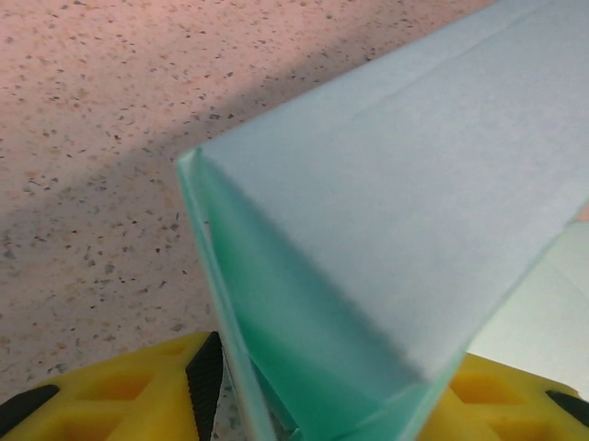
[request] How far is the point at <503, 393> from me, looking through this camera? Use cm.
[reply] 6.3cm.
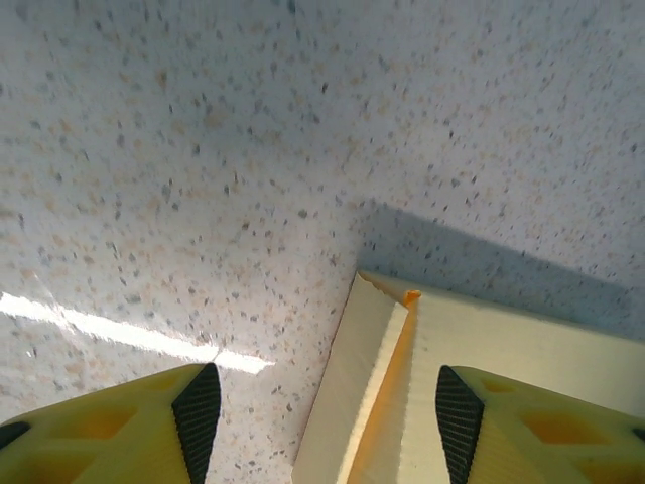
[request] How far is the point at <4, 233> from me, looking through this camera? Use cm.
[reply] 12.6cm.
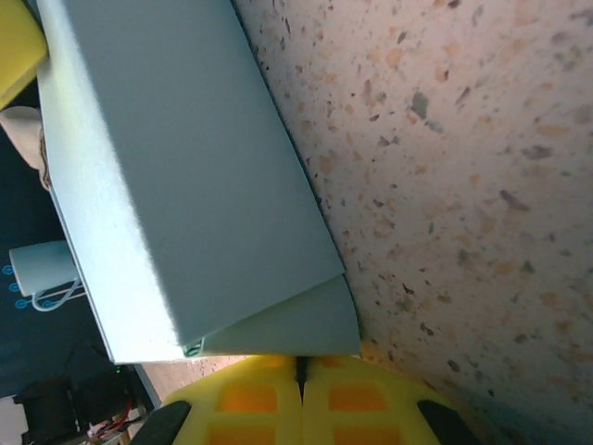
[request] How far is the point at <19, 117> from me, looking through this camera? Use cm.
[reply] 51.4cm.
